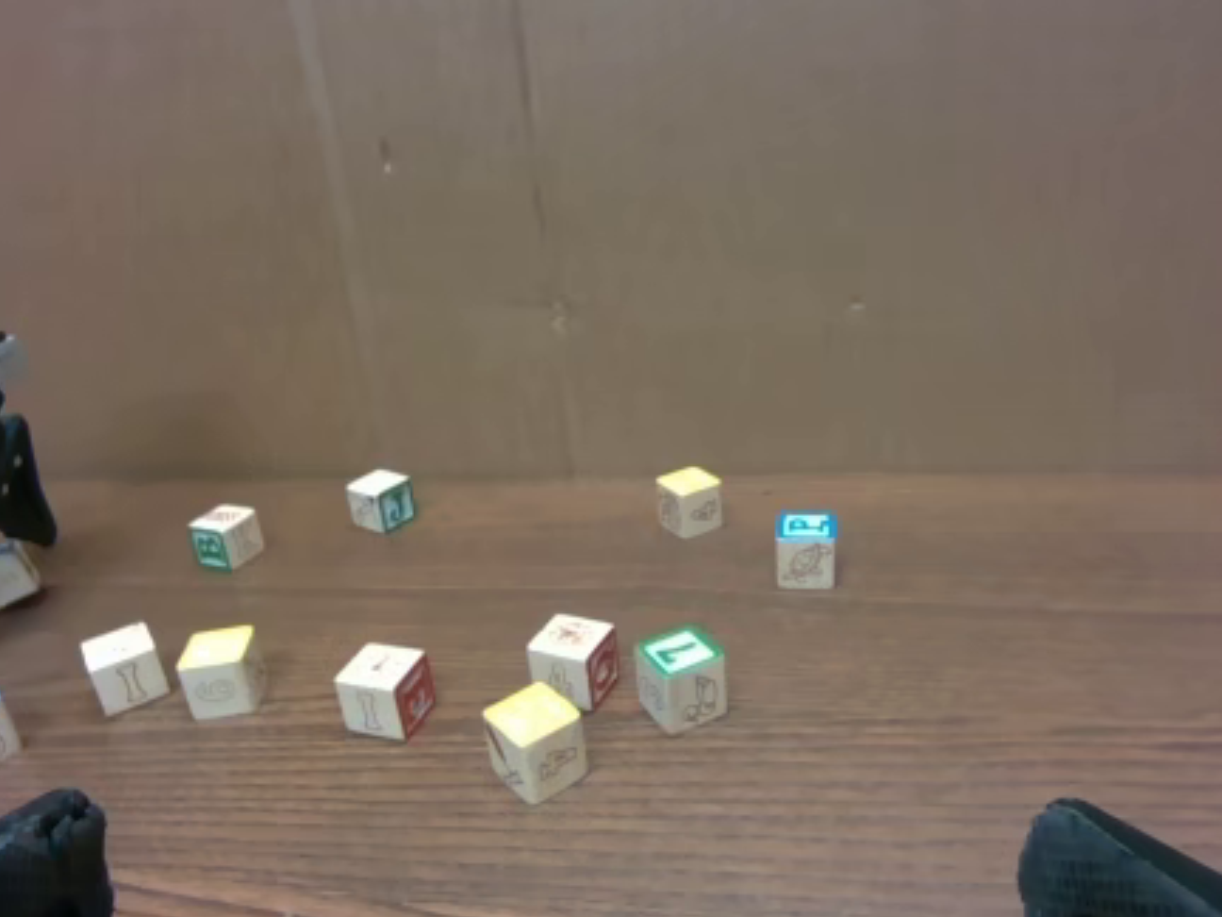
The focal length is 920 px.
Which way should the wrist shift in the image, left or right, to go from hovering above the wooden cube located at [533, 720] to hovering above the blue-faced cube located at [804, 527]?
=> Right
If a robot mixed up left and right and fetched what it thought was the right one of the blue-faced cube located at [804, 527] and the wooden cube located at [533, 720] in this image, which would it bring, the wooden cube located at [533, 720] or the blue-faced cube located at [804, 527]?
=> The wooden cube
